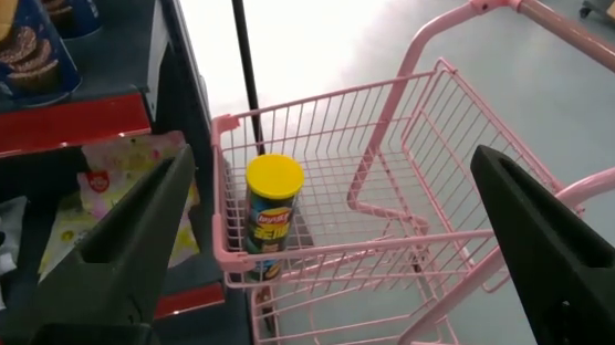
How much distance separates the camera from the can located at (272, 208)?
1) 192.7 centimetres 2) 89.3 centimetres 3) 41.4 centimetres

3) 41.4 centimetres

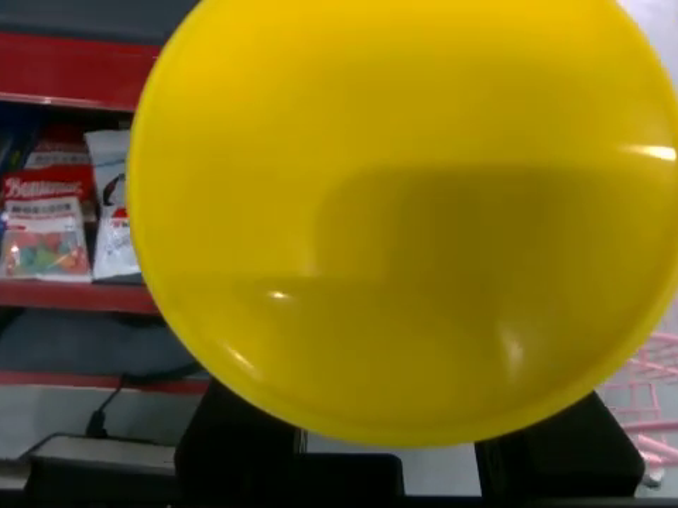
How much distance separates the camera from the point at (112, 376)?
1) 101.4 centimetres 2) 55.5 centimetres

1) 101.4 centimetres

